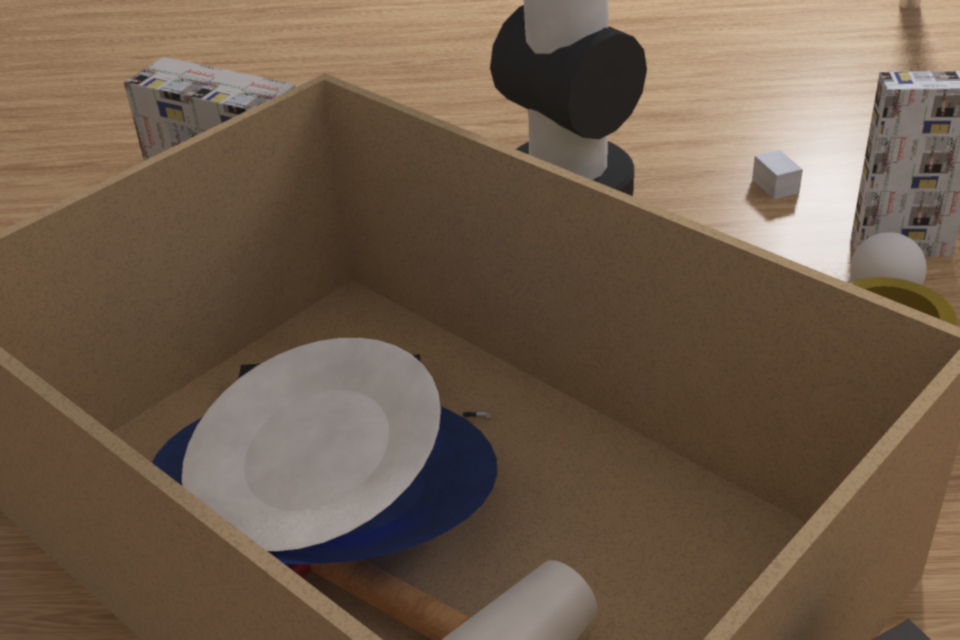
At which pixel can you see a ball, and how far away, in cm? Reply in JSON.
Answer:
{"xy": [888, 258], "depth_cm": 105.5}

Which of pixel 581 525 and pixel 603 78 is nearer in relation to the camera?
pixel 581 525

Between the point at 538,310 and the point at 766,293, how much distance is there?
0.234 m

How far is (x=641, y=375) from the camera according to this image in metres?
0.934

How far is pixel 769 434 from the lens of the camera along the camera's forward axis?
2.847 ft

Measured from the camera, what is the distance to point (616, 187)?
3.997ft

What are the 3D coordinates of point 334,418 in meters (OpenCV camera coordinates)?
(-0.107, 0.072, 0.862)

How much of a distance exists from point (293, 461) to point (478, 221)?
0.870 ft

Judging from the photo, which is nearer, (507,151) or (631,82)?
(507,151)

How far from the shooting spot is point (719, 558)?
2.836 ft

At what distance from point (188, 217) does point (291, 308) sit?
0.169m

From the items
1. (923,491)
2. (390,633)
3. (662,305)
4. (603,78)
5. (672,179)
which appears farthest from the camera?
(672,179)

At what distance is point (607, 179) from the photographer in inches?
48.41

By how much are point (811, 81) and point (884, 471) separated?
0.914m

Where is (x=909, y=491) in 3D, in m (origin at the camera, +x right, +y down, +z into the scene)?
(0.259, 0.104, 0.710)

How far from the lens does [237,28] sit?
5.462ft

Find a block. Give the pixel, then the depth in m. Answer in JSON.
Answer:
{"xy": [777, 174], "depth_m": 1.231}

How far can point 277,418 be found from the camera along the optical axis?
2.878 feet

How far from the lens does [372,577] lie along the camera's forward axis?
0.833 metres
